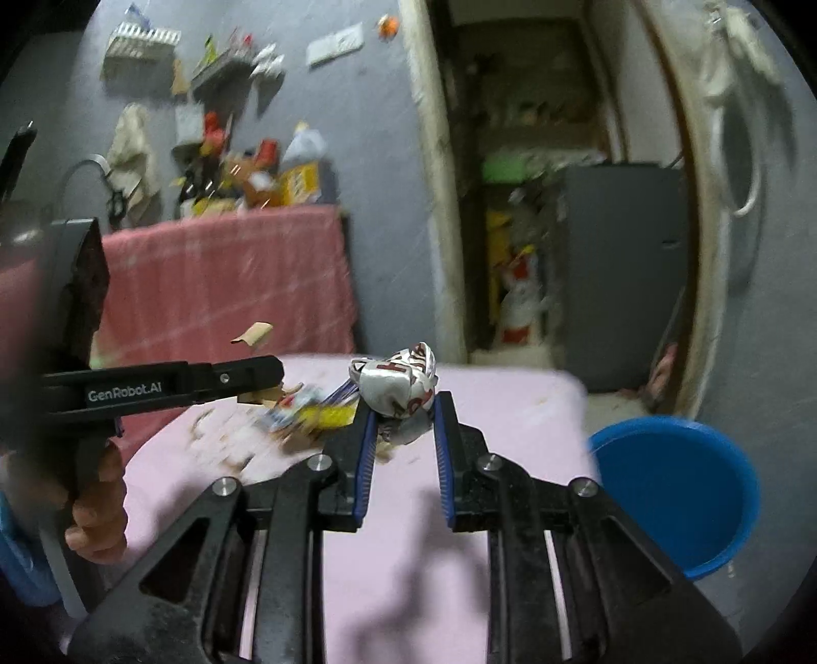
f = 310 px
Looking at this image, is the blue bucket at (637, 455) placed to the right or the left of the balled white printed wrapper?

right

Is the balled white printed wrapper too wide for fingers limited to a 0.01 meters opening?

yes

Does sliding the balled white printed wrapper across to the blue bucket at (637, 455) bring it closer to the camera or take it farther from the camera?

farther

